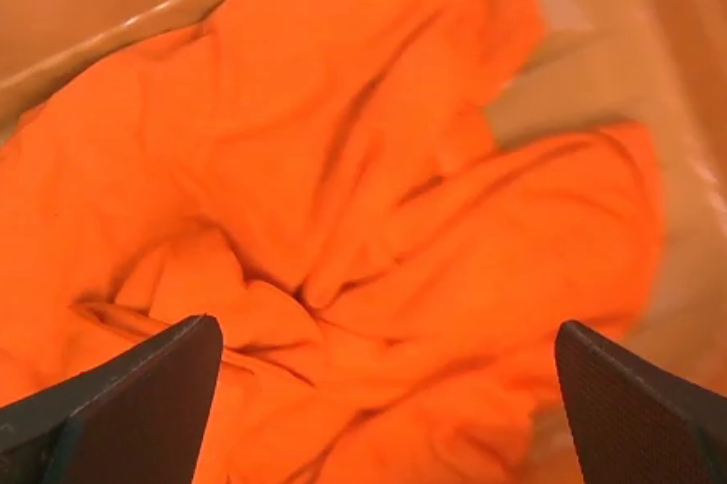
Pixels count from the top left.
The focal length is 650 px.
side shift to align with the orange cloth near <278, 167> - 4 centimeters left
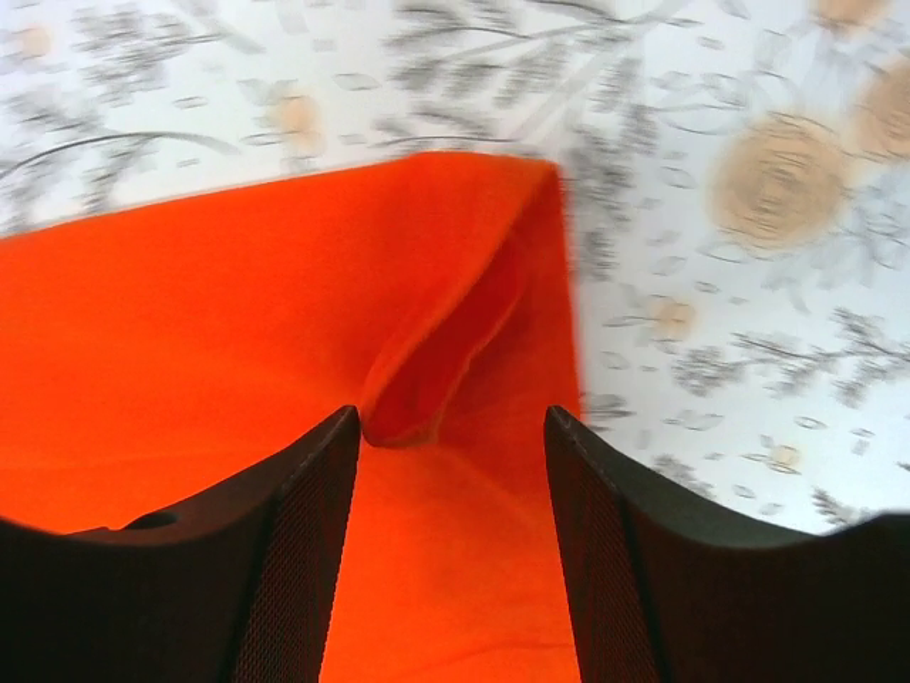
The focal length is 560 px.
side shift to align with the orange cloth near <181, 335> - 10 centimeters left
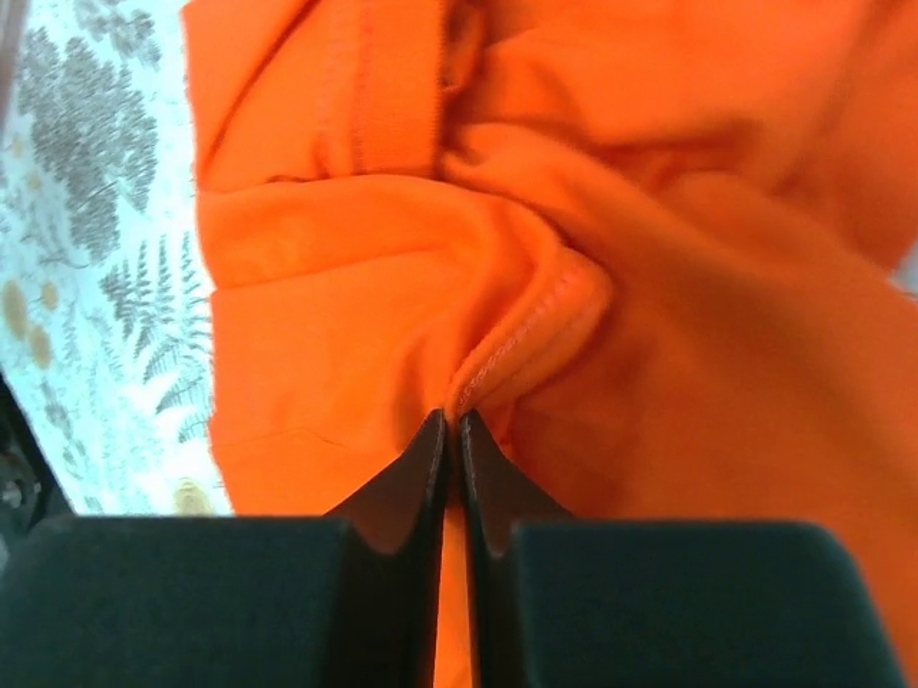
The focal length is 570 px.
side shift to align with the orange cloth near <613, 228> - 4 centimeters right
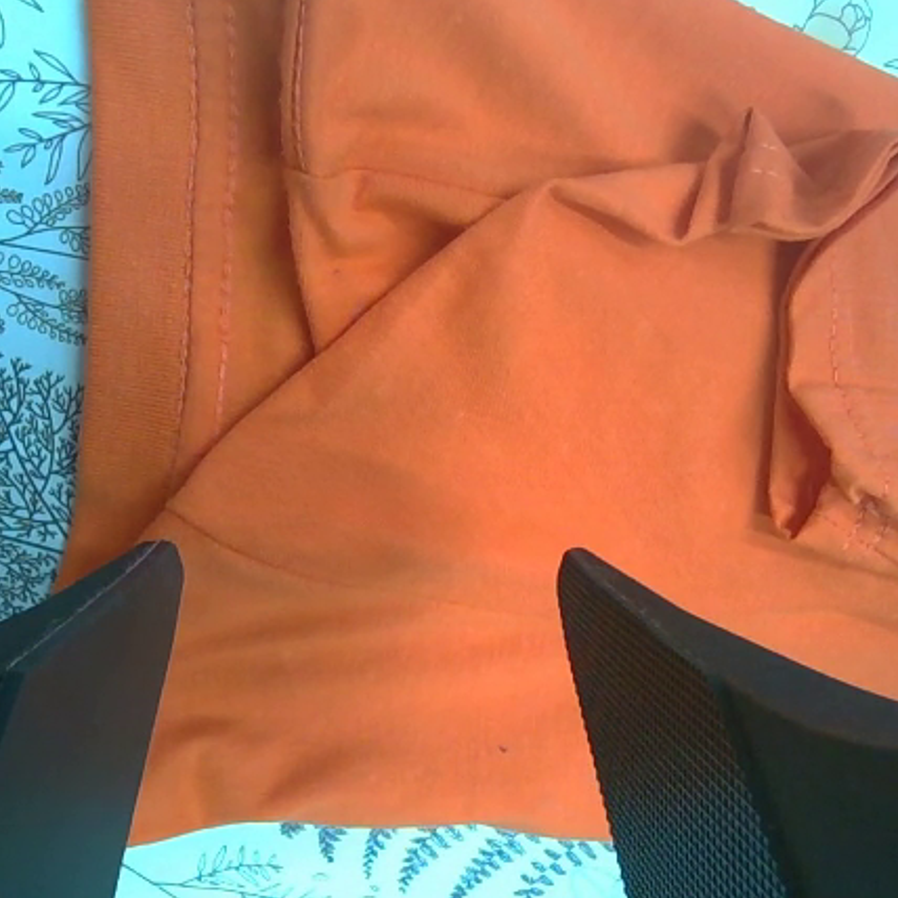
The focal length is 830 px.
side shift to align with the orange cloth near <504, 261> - 3 centimeters right
